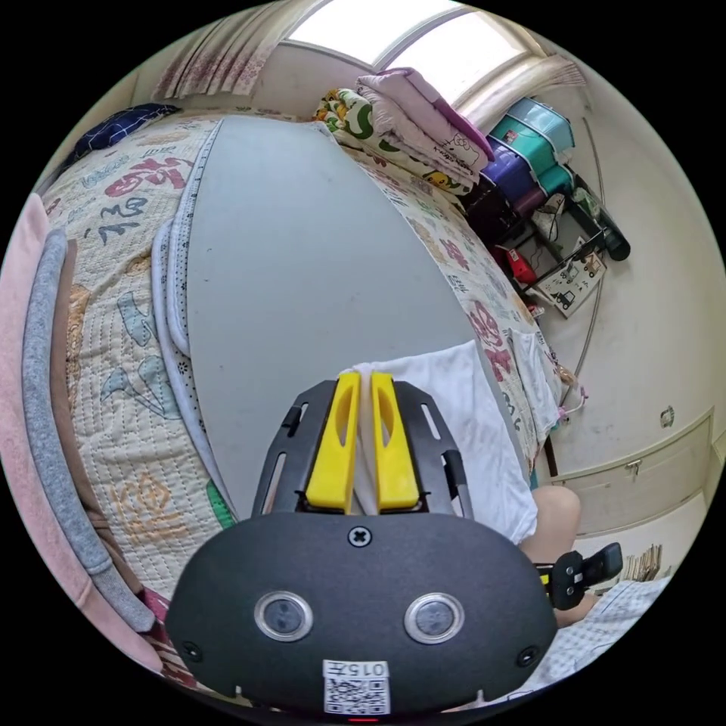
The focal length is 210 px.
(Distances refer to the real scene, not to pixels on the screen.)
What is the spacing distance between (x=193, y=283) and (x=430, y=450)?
0.244m

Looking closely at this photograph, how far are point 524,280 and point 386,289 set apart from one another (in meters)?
1.913

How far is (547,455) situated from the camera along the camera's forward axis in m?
1.731

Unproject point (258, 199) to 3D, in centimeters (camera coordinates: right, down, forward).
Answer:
(-16.9, -27.0, 24.5)

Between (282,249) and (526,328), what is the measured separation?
3.392 feet

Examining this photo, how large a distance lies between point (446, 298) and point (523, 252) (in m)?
2.205

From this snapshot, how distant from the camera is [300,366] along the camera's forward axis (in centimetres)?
19.6

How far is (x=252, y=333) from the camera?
0.593ft

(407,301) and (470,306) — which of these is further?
(470,306)

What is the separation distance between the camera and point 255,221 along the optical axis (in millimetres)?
228

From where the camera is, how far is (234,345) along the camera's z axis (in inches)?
6.58

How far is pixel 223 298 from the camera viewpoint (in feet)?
0.574

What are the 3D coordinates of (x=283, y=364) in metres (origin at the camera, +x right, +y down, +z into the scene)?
(-0.074, -0.004, 0.187)

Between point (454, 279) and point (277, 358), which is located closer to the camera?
point (277, 358)

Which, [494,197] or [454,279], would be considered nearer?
[454,279]

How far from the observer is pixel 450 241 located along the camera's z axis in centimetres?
64.9

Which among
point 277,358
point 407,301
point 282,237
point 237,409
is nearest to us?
point 237,409

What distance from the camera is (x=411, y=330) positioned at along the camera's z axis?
0.303 meters

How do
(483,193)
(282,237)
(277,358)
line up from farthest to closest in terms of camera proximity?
(483,193), (282,237), (277,358)

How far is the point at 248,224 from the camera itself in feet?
0.720

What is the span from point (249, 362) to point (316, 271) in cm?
14.8

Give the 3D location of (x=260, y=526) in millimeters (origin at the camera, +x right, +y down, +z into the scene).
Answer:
(-29, 44, 45)

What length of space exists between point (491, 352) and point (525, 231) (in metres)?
2.173
